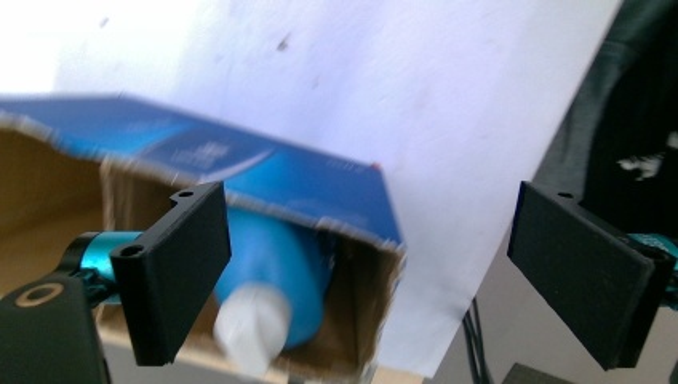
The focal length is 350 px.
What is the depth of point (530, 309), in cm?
117.2
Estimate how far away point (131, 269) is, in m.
0.07
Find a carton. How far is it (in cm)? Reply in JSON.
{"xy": [103, 154], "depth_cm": 16.5}
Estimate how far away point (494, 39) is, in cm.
29.1
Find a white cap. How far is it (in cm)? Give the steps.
Position in the image: (255, 311)
Opposite edges: (227, 298), (281, 351)
Apparent span = √((281 - 227)² + (351 - 298)²) = 76 px
True span ≈ 3.4 cm
Depth = focal length × true span / apparent span = 350 × 3.4 / 76 = 15.7 cm
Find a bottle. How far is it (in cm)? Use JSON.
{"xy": [274, 280], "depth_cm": 17.3}
